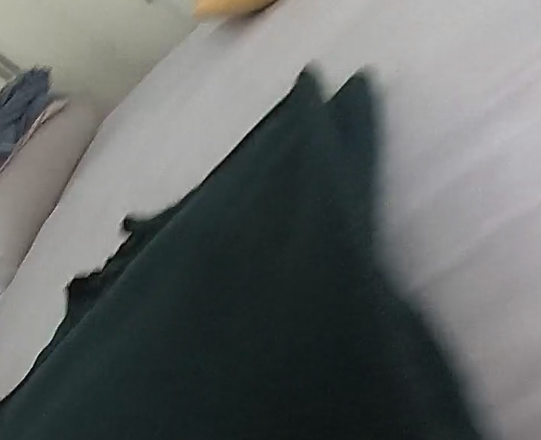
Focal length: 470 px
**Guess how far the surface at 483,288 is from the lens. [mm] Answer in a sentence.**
The image puts the surface at 483,288 at a depth of 129 mm.

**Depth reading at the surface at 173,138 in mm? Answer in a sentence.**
The surface at 173,138 has a depth from the camera of 533 mm.

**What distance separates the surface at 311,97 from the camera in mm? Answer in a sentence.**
The surface at 311,97 is at a depth of 278 mm.

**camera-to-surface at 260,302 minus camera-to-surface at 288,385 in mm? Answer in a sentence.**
Depth-wise, the surface at 260,302 exceeds the surface at 288,385 by 36 mm.

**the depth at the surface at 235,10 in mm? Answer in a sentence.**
Seen from the camera, the surface at 235,10 lies at a depth of 660 mm.

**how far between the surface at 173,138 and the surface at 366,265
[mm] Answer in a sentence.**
The distance separating the surface at 173,138 and the surface at 366,265 is roughly 416 mm.

